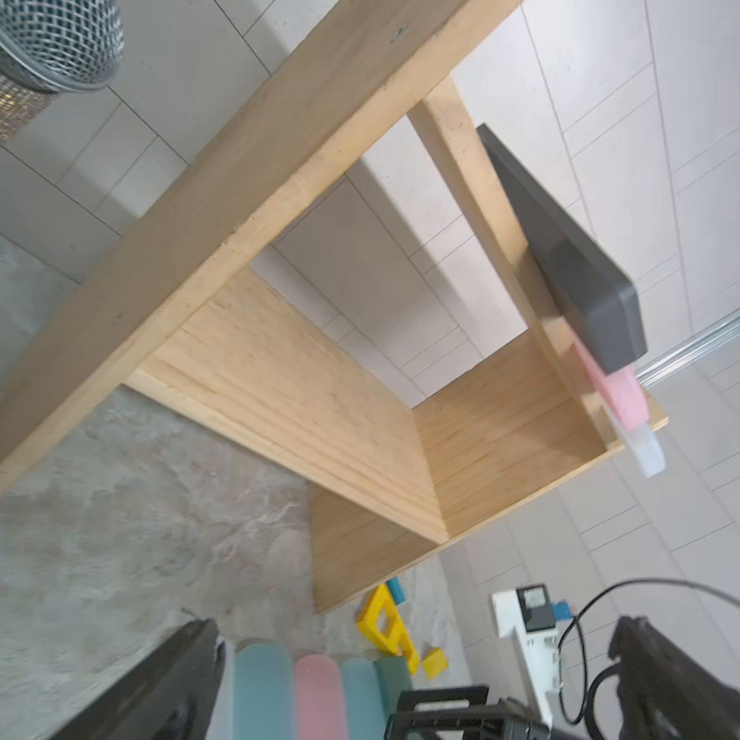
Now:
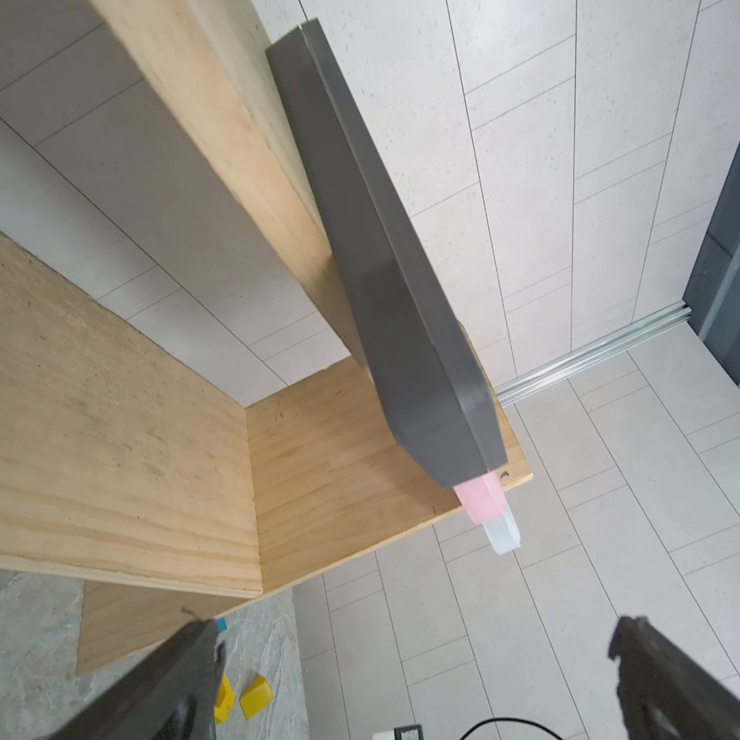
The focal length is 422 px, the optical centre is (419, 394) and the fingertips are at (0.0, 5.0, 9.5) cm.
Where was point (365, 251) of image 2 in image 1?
[547, 237]
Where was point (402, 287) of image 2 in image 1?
[575, 248]
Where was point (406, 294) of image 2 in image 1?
[578, 250]
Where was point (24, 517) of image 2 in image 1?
[324, 457]
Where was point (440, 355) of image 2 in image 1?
[603, 275]
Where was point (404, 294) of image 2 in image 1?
[577, 251]
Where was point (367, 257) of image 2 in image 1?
[550, 240]
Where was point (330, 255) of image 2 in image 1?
[527, 246]
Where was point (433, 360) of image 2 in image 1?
[602, 276]
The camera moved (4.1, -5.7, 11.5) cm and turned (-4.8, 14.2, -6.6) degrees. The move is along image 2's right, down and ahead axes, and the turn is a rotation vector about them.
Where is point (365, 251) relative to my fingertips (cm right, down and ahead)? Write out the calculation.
Same point in image 1: (547, 237)
Lens distortion: small
Without the rotation = (547, 237) rotated by (4.8, -14.2, 6.6) degrees = (460, 214)
Shift in x = 460 - 365 = 95 px
Pixels from centre = 460 - 419 = 41 px
Depth = (focal length · move right - pixels from centre · move ahead) / shift = (422 · 4.1 - 41 · 11.5) / 95 = (1730.2 - 471.5) / 95 = 1258.7 / 95 = 13.2 cm
Right of the camera ≈ -1.7 cm
Down from the camera ≈ -4.2 cm
Offset = (right, down, depth) - fingertips = (-1.7, -4.2, 13.2) - (0.0, 5.0, 9.5) = (-1.7, -9.2, 3.7) cm
Between the fingers? no
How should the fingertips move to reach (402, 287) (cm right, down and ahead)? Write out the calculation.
Same point in image 1: (575, 248)
Lens distortion: small
Without the rotation = (575, 248) rotated by (4.8, -14.2, 6.6) degrees = (484, 230)
Shift in x = 484 - 402 = 82 px
Pixels from centre = 484 - 419 = 65 px
Depth = (focal length · move right - pixels from centre · move ahead) / shift = (422 · 4.1 - 65 · 11.5) / 82 = (1730.2 - 747.5) / 82 = 982.7 / 82 = 12.0 cm
Right of the camera = (x - centre x) · depth / focal length = (402 - 419) · 12.0 / 422 = -0.5 cm
Down from the camera = (y - centre y) · depth / focal length = (287 - 394) · 12.0 / 422 = -3.0 cm
Offset = (right, down, depth) - fingertips = (-0.5, -3.0, 12.0) - (0.0, 5.0, 9.5) = (-0.5, -8.0, 2.5) cm
Between the fingers? no
